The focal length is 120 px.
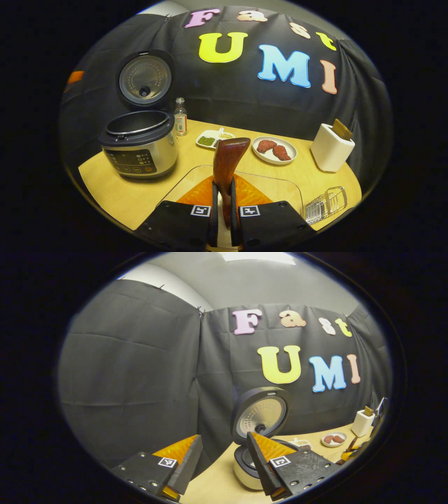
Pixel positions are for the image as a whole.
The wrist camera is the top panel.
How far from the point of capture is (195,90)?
0.672m

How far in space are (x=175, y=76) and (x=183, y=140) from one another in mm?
521

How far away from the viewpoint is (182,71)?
0.627 metres

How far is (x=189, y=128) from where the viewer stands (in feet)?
1.960

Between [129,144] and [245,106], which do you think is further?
[245,106]

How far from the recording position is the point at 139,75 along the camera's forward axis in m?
0.231

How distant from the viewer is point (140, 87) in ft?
0.854

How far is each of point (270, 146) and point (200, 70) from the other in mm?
633

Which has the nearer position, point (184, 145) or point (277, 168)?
point (277, 168)

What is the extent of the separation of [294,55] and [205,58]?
59.5 centimetres

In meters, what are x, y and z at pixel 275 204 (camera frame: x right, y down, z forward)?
(0.040, 0.068, 0.061)

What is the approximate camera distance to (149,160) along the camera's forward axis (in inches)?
7.73

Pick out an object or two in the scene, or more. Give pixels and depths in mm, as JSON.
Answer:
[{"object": "wooden spoon", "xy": [227, 164], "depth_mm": 97}]

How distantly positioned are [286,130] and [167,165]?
0.713 meters

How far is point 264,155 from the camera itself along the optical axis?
402mm

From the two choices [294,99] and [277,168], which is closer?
[277,168]

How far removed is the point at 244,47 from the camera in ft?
1.691

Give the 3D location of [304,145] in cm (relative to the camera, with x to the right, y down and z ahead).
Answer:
(42.5, 10.2, 48.0)
